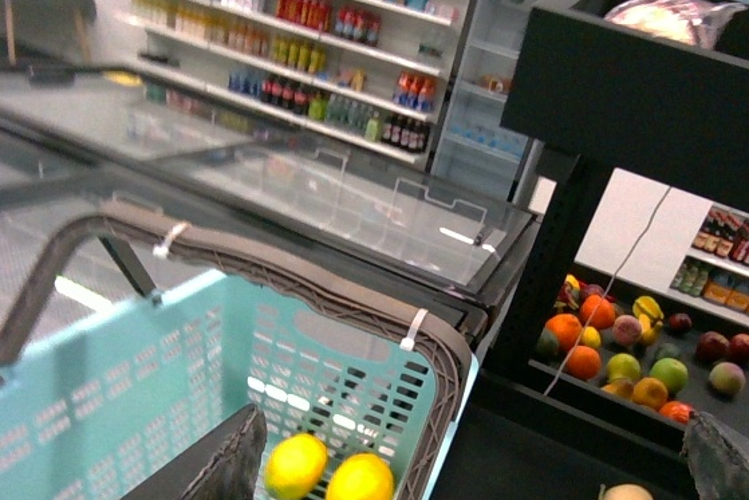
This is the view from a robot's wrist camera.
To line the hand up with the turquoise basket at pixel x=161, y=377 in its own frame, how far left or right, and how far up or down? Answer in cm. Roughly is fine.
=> left by 24, down by 21
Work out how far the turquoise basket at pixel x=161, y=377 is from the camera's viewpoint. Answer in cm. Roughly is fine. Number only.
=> 47
